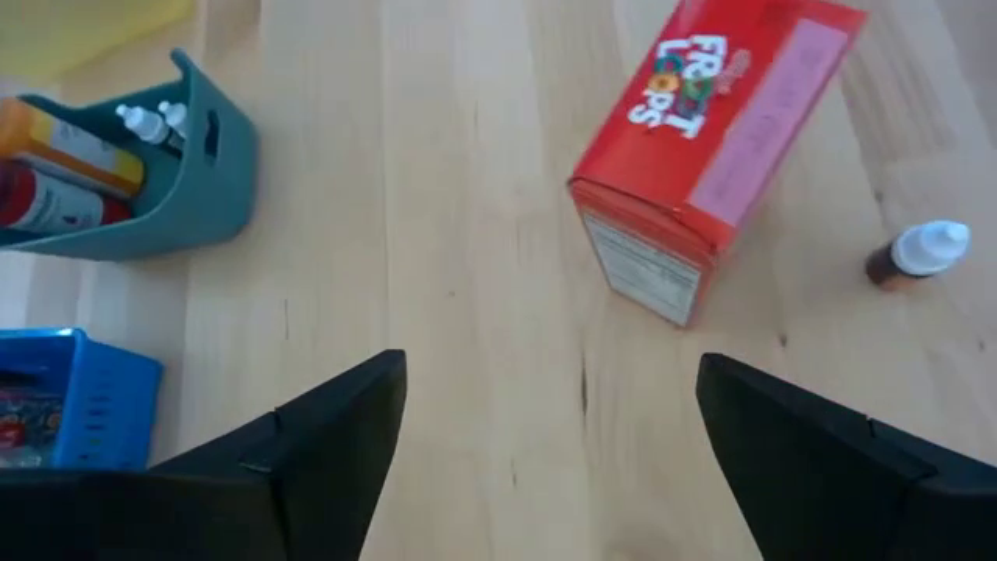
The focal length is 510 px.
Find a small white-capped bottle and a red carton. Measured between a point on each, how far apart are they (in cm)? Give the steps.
Small white-capped bottle: at (929, 248), depth ≈ 17.3 cm
Red carton: at (679, 161), depth ≈ 12.0 cm
Offset in the image plane ≈ 10.7 cm
Depth offset = 17.3 - 12.0 = 5.3 cm
Straight-line distance = √(offset in the image plane² + depth offset²) = √(10.7² + 5.3²) = 11.9 cm
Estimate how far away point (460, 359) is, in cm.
25.4
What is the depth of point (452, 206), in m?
0.275
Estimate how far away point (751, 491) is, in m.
0.087
